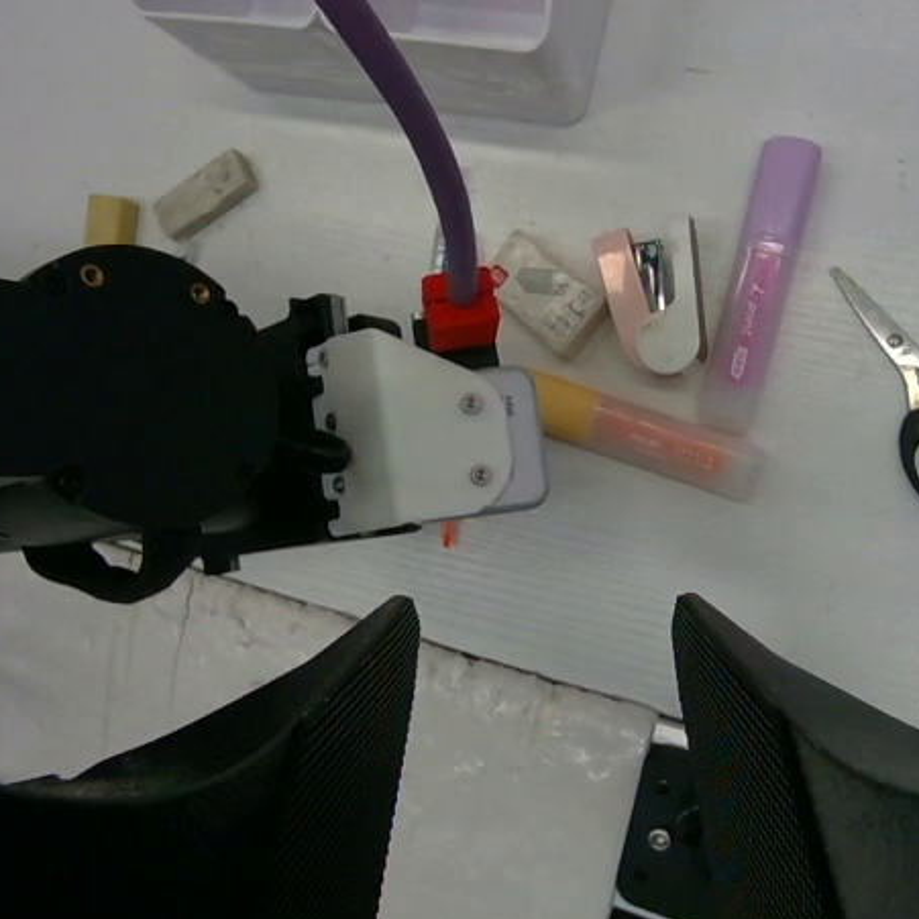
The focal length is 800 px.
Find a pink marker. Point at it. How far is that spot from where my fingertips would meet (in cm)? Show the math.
Where the fingertips would meet: at (544, 598), depth ~ 14.9 cm
Pink marker: at (791, 161), depth ~ 31.2 cm
Ahead = object depth - fingertip depth = 31.2 - 14.9 = 16.3 cm
Right of the fingertips ~ 9.5 cm
Down from the fingertips ~ -15.1 cm
Total distance = sqrt(ahead**2 + right**2 + down**2) = sqrt(16.3**2 + 9.5**2 + (-15.1)**2) = 24.2 cm
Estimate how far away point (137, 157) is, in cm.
41.6
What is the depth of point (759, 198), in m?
0.318
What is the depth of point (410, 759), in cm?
37.7
